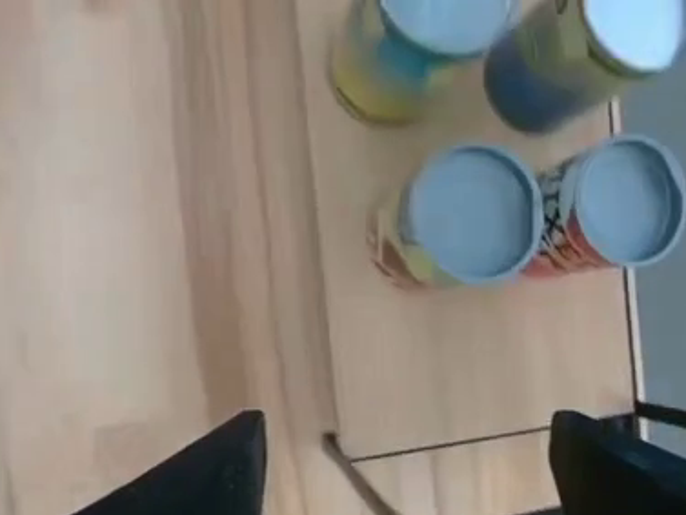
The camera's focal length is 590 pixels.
Width-wise, the silvery-ended can located at (457, 228) comes in at 0.06 m.
The silvery-ended can located at (457, 228) is at a depth of 0.27 m.
